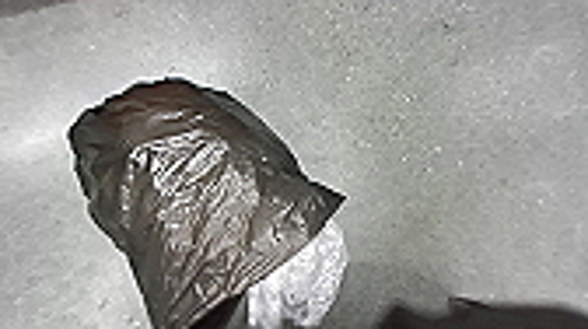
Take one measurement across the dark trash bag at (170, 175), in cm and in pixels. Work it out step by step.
True size ≈ 25.9 cm
Endpoints: (106, 104), (260, 276)
Size in pixels = √((260 - 106)² + (276 - 104)²) = 231 px
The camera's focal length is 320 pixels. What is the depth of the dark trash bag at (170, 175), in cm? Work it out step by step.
Depth = focal length × true size / size in pixels = 320 × 25.9 / 231 = 35.9 cm
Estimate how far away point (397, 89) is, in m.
0.692
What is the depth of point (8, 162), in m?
0.481
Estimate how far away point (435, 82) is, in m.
0.729
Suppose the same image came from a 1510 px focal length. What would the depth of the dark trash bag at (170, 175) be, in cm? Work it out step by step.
Depth = focal length × true size / size in pixels = 1510 × 25.9 / 231 = 169.3 cm
